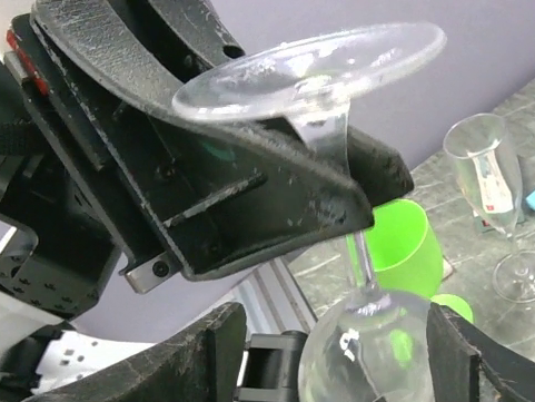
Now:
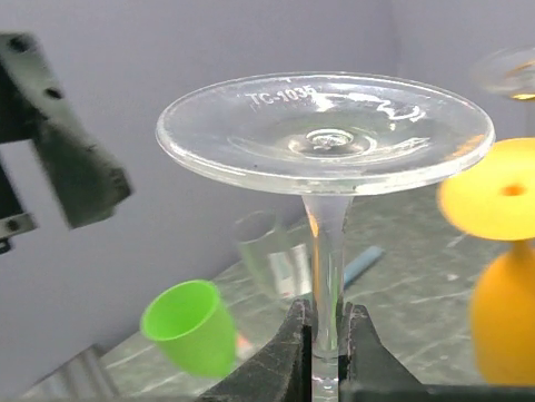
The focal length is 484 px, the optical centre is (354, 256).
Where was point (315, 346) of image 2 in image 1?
on the gripper
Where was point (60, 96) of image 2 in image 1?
moved
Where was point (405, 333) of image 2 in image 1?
out of view
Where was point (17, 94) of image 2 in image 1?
moved
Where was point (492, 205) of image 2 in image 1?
out of view
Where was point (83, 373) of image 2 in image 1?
[275, 279]
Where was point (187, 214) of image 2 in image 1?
[369, 111]
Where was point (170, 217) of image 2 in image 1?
[352, 116]
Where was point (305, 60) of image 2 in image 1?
out of view
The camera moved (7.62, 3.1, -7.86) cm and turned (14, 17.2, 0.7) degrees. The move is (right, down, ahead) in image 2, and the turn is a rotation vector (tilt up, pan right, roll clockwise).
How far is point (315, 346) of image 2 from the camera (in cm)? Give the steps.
Match in image 1: it moves with the camera, so can't triangulate
Estimated depth ≈ 10.7 cm
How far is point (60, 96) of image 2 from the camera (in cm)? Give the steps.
Match in image 1: it moved, so can't triangulate
Estimated depth ≈ 23.3 cm
